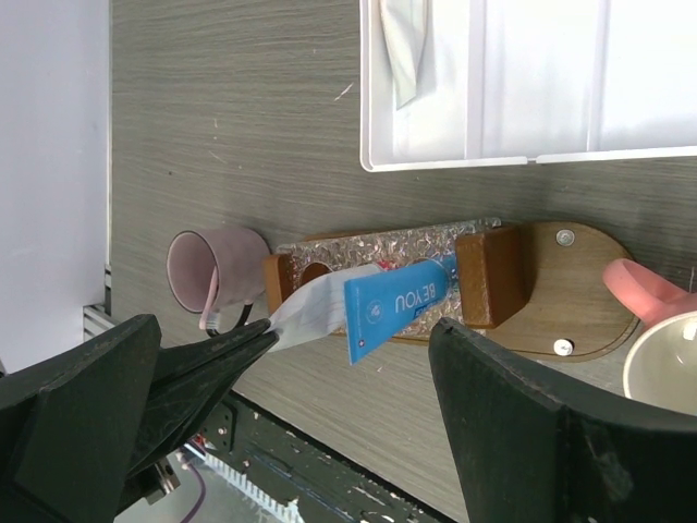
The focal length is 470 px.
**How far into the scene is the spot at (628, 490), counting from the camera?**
63 millimetres

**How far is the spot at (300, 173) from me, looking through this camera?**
496 millimetres

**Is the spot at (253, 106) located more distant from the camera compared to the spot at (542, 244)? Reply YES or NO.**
YES

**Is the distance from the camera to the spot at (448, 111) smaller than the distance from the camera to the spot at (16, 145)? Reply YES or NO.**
YES

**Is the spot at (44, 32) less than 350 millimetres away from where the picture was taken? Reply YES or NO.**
NO

